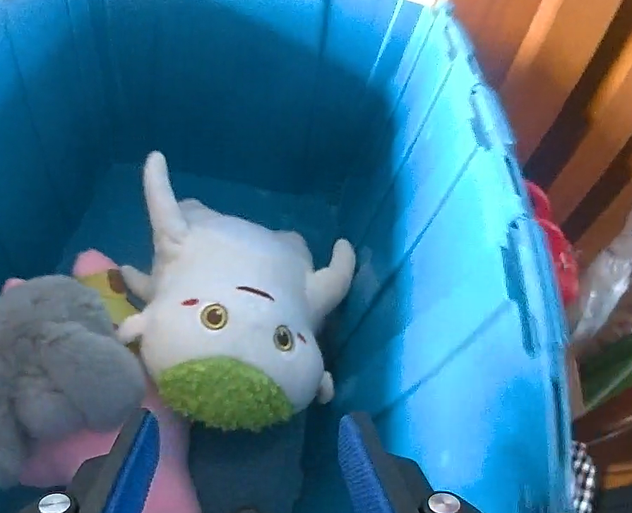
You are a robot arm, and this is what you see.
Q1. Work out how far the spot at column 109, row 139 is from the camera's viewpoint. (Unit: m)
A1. 0.517 m from the camera.

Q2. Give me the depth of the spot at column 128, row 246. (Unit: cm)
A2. Its depth is about 48.1 cm.

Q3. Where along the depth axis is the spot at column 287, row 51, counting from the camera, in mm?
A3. Maybe 430 mm.

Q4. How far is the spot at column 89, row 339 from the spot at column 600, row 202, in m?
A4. Around 0.803 m, point to point.

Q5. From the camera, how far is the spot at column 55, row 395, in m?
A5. About 0.222 m from the camera.

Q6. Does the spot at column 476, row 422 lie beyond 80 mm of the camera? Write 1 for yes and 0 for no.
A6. 1

